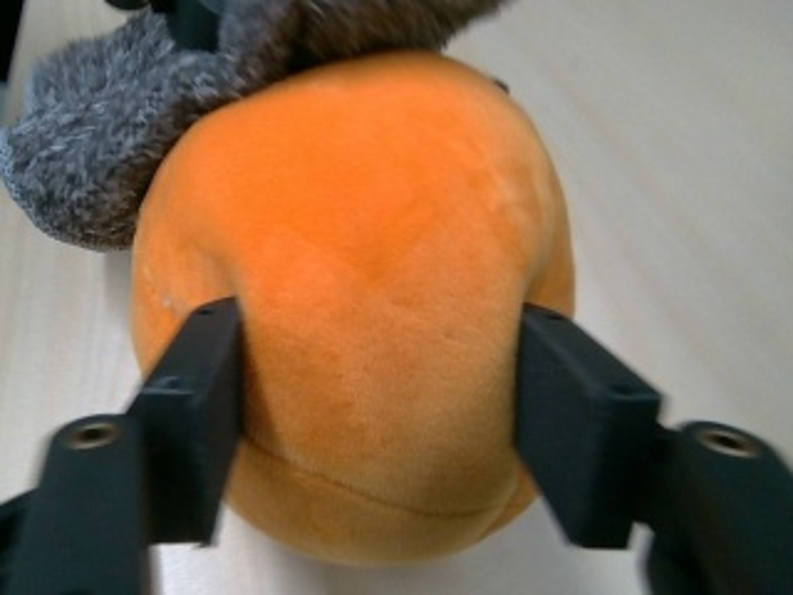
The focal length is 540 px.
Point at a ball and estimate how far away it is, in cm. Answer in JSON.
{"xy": [365, 271], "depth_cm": 8.6}
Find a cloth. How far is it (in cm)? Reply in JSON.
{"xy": [130, 112], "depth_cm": 14.0}
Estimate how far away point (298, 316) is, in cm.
8.6
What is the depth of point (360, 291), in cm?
8.6
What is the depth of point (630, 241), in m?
0.244
